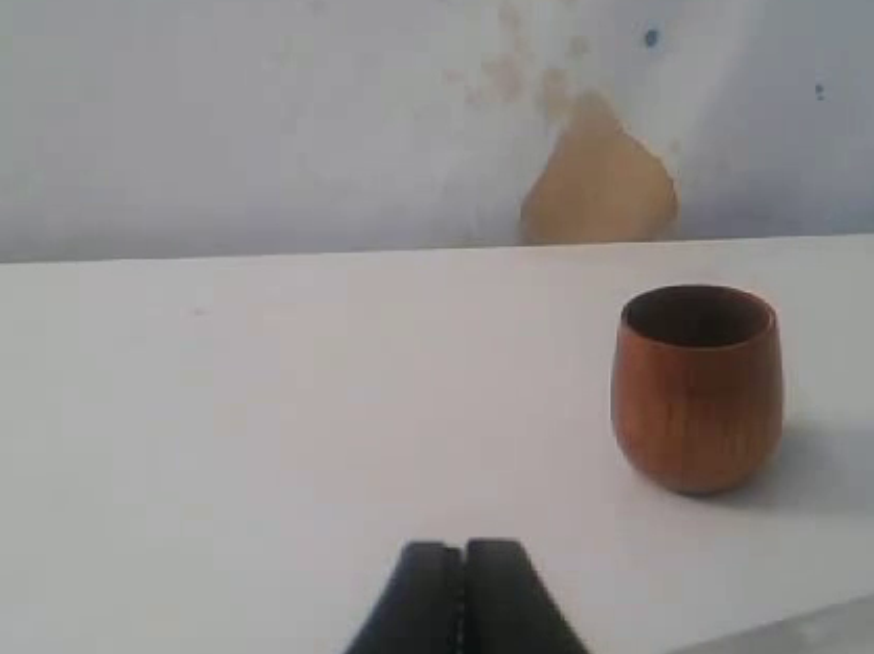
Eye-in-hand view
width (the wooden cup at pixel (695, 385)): 2.7 in
